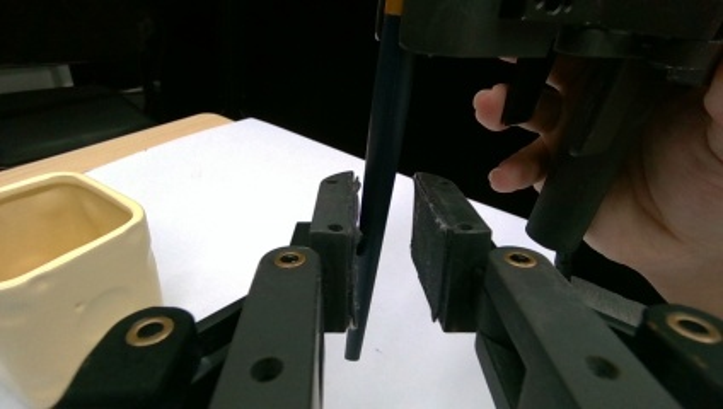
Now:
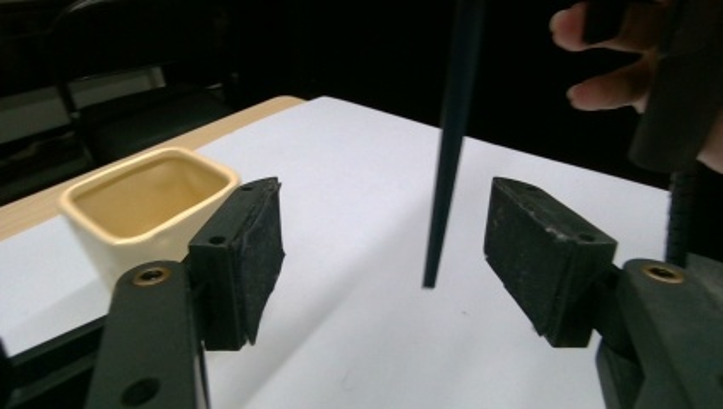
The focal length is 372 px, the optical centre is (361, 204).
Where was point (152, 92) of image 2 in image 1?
[55, 92]
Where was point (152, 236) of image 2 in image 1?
[28, 279]
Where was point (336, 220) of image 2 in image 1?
[255, 252]
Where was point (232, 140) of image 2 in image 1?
[146, 158]
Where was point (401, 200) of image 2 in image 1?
hidden
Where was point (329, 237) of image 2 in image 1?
[247, 270]
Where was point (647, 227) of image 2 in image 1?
hidden
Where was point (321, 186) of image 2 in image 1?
[242, 214]
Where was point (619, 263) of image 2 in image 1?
hidden
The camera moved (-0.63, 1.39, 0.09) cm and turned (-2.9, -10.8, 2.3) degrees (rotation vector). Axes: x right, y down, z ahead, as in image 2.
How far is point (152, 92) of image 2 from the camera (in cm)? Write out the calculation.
In image 1: (55, 92)
Lens distortion: small
With the camera's turn undone = (55, 92) rotated by (2.9, 10.8, -2.3) degrees = (151, 96)
Parallax in y = 96 - 92 = 4 px, too small to triangulate
Depth ≈ 121.2 cm
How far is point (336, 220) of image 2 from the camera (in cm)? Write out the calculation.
In image 1: (255, 252)
Lens distortion: small
With the camera's turn undone = (255, 252) rotated by (2.9, 10.8, -2.3) degrees = (330, 234)
Parallax in y = 234 - 220 = 14 px
Pixels from centre = 234 - 204 = 30 px
Depth = (focal length * move down - pixels from centre * move ahead) / parallax = (372 * 1.39 - 30 * 0.09) / 14 = (517.08 - 2.7) / 14 = 514.38 / 14 = 36.7 cm
